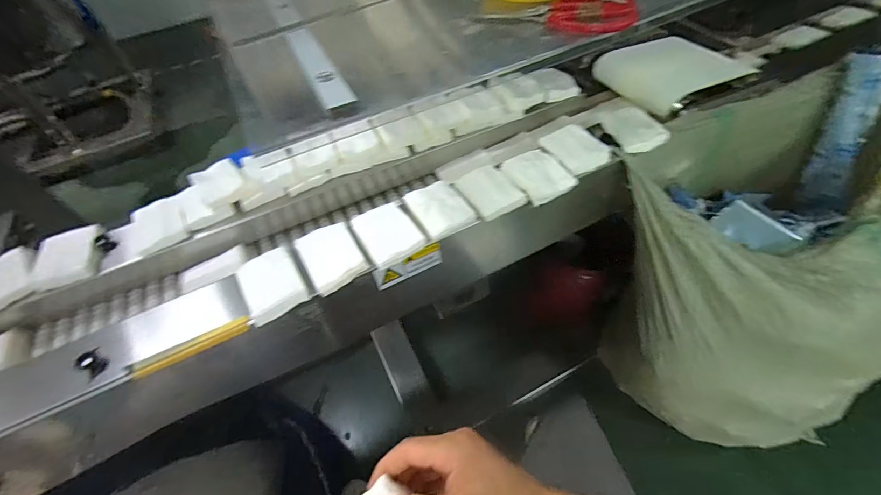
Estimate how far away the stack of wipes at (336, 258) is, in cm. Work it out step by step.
Edges: (316, 229), (346, 285)
True size: about 8.9 cm
Apparent size = sqrt((346 - 316)^2 + (285 - 229)^2) = 64 px
Focal length: about 380 px
Depth = focal length * true size / apparent size = 380 * 8.9 / 64 = 52.8 cm
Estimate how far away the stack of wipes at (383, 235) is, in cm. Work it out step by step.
Edges: (372, 208), (404, 258)
True size: about 8.6 cm
Apparent size = sqrt((404 - 372)^2 + (258 - 208)^2) = 59 px
Depth = focal length * true size / apparent size = 380 * 8.6 / 59 = 55.4 cm
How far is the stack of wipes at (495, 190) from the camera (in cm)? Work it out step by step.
Edges: (472, 170), (508, 212)
True size: about 8.5 cm
Apparent size = sqrt((508 - 472)^2 + (212 - 170)^2) = 55 px
Depth = focal length * true size / apparent size = 380 * 8.5 / 55 = 58.7 cm
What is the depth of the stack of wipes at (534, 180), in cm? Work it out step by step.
Edges: (519, 154), (558, 197)
True size: about 9.2 cm
Apparent size = sqrt((558 - 519)^2 + (197 - 154)^2) = 58 px
Depth = focal length * true size / apparent size = 380 * 9.2 / 58 = 60.3 cm
